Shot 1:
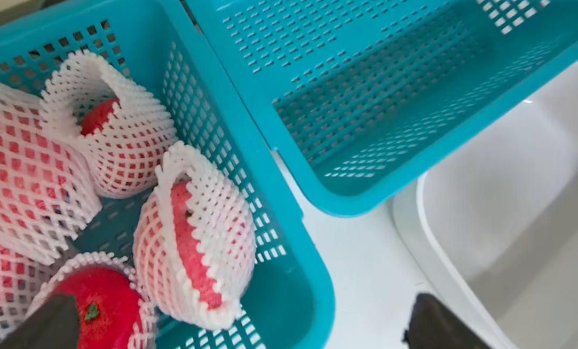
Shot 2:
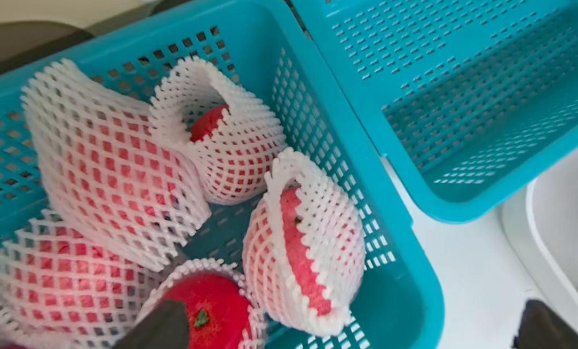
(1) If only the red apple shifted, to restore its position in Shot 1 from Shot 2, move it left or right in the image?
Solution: left
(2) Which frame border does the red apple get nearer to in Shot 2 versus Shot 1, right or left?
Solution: right
